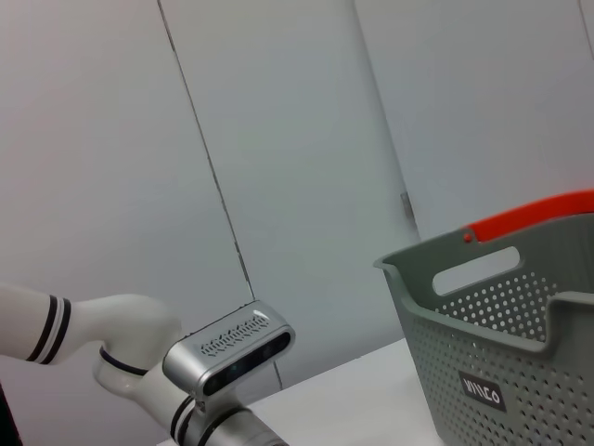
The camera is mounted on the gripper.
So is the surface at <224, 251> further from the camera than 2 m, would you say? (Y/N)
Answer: N.
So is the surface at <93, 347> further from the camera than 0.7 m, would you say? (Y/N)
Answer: Y.
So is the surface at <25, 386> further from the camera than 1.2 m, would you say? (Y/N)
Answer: N.
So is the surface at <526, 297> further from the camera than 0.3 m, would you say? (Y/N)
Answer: Y.
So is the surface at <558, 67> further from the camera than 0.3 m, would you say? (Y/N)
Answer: Y.
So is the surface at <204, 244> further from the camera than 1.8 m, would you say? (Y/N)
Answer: N.
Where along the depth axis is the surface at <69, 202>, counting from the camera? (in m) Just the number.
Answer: 0.864
